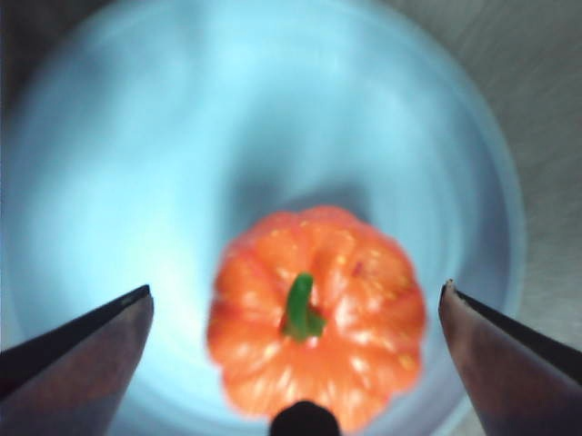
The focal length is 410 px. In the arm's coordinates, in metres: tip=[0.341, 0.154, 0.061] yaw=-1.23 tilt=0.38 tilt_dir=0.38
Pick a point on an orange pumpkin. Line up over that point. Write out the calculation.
Orange pumpkin: pixel (334, 344)
Going straight down, the gripper lands at: (298, 295)
Error right in the image ≈ 0.012 m
Error up in the image ≈ -0.015 m
Image right, in the arm's axes = (cos(yaw), sin(yaw)) = (cos(-1.23), sin(-1.23)) = (0.334, -0.942)
Image up, in the arm's axes = (-sin(yaw), cos(yaw)) = (0.942, 0.334)
Move = error right · image right + error up · image up = 0.012 · (0.334, -0.942) + (-0.015) · (0.942, 0.334) = (-0.010, -0.016) m
New position = tip + move = (0.341, 0.154) + (-0.010, -0.016) = (0.331, 0.138) m
Length of the move = √((-0.010)² + (-0.016)²) = 0.019 m
Lined up before moving (within 0.02 m)? 0.019 < 0.02, so yes
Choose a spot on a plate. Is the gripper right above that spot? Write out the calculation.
Plate: pixel (185, 120)
Going straight down, the gripper lands at: (298, 295)
Error right in the image ≈ -0.050 m
Error up in the image ≈ 0.068 m
Image right, in the arm's axes = (cos(yaw), sin(yaw)) = (cos(-1.23), sin(-1.23)) = (0.334, -0.942)
Image up, in the arm's axes = (-sin(yaw), cos(yaw)) = (0.942, 0.334)
Move = error right · image right + error up · image up = -0.050 · (0.334, -0.942) + 0.068 · (0.942, 0.334) = (0.047, 0.070) m
New position = tip + move = (0.341, 0.154) + (0.047, 0.070) = (0.388, 0.224) m
Length of the move = √(0.047² + 0.070²) = 0.084 m
Lined up (within 0.02 m)? 0.084 ≥ 0.02, so no
